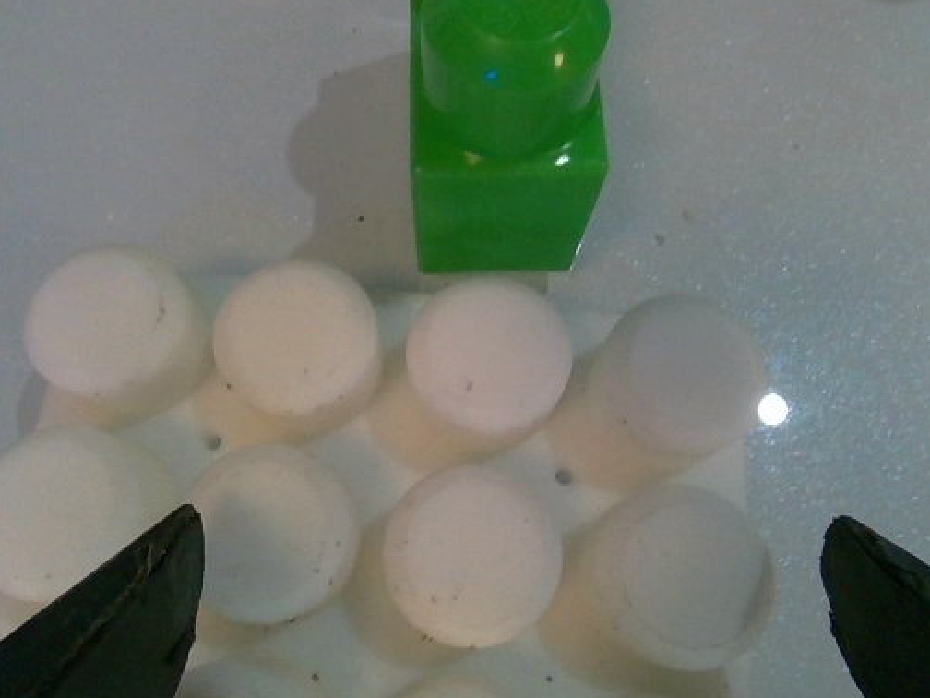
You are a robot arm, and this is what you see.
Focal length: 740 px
Q1. If a gradient fades the image to black at its bottom edge, which of the green two-stud brick located at (506, 106) or the studs would be dimmed more?
A) the green two-stud brick B) the studs
A1. B

Q2. If fog creeps into the image from the top edge, which of the green two-stud brick located at (506, 106) or the studs is swallowed first?
A) the green two-stud brick B) the studs
A2. A

